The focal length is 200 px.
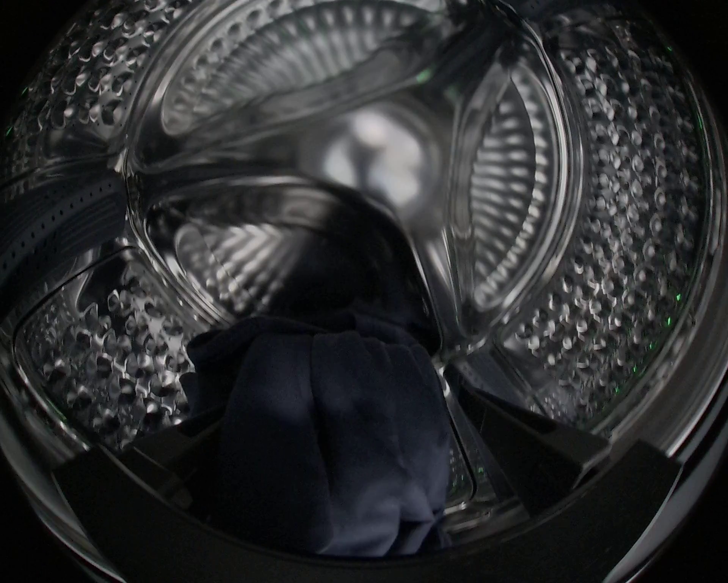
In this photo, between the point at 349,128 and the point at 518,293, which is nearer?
the point at 349,128

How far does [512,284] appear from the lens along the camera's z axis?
0.217 metres

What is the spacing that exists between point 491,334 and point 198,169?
36.8 centimetres

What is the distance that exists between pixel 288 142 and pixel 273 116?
2.3cm

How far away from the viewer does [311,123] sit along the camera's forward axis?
100 millimetres

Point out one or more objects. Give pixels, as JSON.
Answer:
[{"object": "drum", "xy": [622, 229]}, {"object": "navy garment", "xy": [333, 456]}]

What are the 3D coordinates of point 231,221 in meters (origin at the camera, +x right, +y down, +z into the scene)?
(-0.112, -0.057, 0.142)

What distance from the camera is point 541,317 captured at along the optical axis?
0.624 ft

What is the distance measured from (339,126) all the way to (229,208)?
10.6 cm

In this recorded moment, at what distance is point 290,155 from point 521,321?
30.5 cm

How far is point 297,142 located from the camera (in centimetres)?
10.8

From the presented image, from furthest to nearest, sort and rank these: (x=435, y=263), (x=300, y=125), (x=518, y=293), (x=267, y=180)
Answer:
(x=518, y=293)
(x=435, y=263)
(x=267, y=180)
(x=300, y=125)

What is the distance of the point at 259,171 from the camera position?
0.388ft

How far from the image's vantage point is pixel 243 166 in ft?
0.379

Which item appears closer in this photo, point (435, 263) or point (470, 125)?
point (470, 125)

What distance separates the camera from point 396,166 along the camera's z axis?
0.121m

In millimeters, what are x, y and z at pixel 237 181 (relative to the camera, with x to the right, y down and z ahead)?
(-95, -82, 122)

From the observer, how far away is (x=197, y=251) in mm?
153
